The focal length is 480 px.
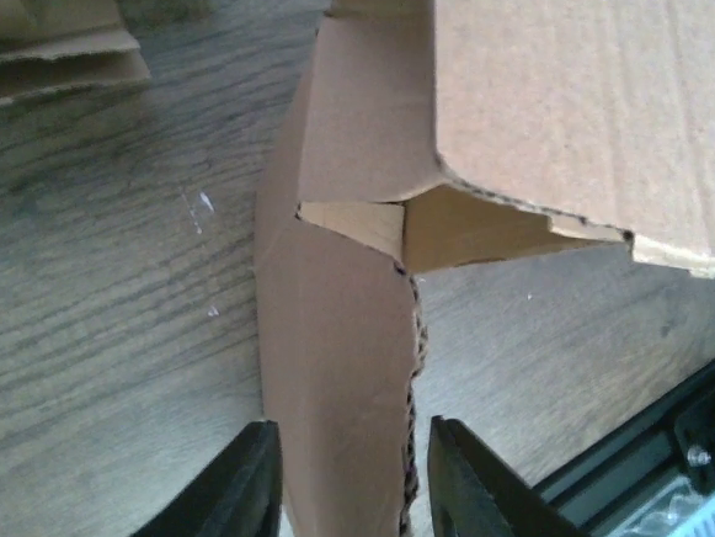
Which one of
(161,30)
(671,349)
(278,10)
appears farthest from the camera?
(671,349)

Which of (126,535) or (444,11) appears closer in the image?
(444,11)

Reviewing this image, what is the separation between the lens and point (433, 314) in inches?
12.63

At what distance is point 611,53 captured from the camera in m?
0.069

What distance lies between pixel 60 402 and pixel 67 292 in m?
0.057

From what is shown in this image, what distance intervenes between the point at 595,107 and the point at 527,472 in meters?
0.330

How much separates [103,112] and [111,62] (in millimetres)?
42

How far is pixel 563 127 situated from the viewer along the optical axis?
0.062 meters

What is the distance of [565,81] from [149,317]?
9.83 inches

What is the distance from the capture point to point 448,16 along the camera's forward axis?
61 millimetres

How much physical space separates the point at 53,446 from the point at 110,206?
0.421 feet

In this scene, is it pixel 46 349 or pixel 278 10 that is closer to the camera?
pixel 46 349

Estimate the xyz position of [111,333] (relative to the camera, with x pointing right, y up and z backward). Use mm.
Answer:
(-132, -35, -256)

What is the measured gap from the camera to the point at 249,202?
0.285 meters

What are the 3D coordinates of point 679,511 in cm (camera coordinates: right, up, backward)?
(25.3, -19.0, -37.5)

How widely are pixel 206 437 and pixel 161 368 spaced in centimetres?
4.6

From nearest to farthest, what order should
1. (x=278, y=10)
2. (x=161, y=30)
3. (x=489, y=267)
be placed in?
(x=161, y=30), (x=278, y=10), (x=489, y=267)

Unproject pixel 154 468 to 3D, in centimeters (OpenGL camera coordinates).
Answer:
(-11.0, -10.9, -25.8)

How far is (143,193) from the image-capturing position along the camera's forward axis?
0.266m

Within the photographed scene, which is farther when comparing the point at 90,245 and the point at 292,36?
the point at 292,36

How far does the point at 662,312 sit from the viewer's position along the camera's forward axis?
1.278 feet

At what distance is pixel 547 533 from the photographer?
53 mm

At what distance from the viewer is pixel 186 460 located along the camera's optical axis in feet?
0.866
